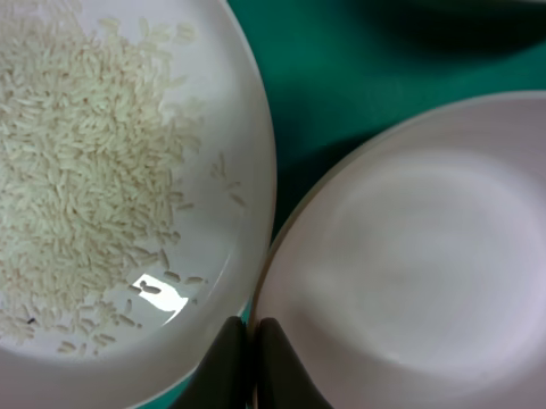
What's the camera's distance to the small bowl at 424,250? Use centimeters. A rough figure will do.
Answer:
12 centimeters
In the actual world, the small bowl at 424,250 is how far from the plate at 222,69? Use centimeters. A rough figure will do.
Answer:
9 centimeters
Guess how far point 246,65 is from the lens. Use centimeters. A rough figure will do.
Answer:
12 centimeters
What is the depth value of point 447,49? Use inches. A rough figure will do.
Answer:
5 inches
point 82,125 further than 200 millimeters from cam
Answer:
no
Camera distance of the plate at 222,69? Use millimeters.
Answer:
122 millimeters
